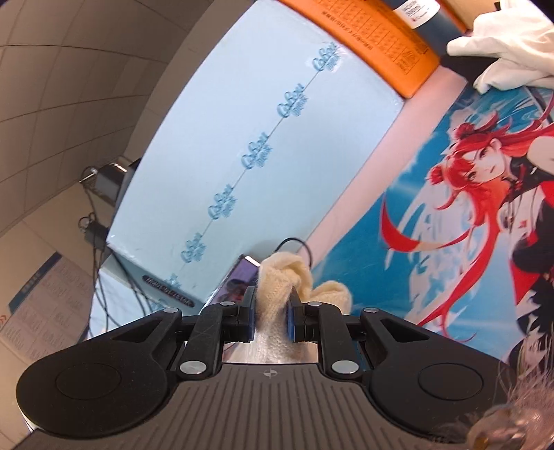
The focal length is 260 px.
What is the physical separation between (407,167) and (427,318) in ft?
0.600

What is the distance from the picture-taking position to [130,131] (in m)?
3.384

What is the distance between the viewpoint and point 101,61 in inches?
68.11

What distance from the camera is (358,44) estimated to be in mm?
294

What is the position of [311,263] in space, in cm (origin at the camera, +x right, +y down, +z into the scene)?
(5.9, 4.3, 34.5)

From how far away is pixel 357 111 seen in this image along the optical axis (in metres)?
0.335

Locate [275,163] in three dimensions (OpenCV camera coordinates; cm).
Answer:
(1.0, -9.5, 35.1)

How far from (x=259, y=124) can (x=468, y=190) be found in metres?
0.269

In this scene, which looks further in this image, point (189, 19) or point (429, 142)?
point (189, 19)

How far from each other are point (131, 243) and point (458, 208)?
1.418 feet

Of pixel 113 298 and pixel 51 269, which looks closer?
pixel 113 298

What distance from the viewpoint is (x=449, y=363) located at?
4.9 cm

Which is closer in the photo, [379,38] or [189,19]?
[379,38]

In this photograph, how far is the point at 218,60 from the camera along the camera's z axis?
29.4cm

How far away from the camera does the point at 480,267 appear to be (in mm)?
126

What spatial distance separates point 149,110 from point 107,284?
3.721 meters

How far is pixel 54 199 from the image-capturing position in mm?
2328

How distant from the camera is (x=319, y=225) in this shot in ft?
1.267

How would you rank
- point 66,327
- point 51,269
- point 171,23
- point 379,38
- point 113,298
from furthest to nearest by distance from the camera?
point 171,23 → point 51,269 → point 66,327 → point 113,298 → point 379,38

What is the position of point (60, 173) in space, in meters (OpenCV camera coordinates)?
(-2.496, -0.699, 2.286)

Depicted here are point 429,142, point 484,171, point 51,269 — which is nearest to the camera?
point 484,171

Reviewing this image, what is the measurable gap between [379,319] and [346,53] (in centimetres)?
37.6

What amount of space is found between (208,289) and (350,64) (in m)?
0.421
